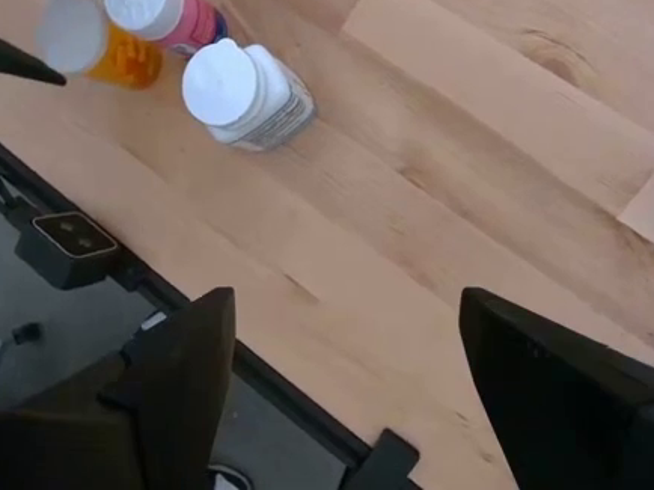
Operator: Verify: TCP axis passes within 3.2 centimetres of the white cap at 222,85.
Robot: no
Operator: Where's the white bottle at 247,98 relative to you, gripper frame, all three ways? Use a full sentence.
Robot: The displacement from the fingertips to the white bottle at 247,98 in the end-effector frame is 3.9 centimetres left, 2.9 centimetres up and 13.9 centimetres forward.
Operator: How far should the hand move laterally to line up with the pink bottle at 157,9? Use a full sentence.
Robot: The left-right offset of the pink bottle at 157,9 with respect to the end effector is 8.7 centimetres left.
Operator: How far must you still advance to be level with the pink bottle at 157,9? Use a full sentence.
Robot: Along the tool axis, the pink bottle at 157,9 sits beyond the tool tip by 17.3 centimetres.
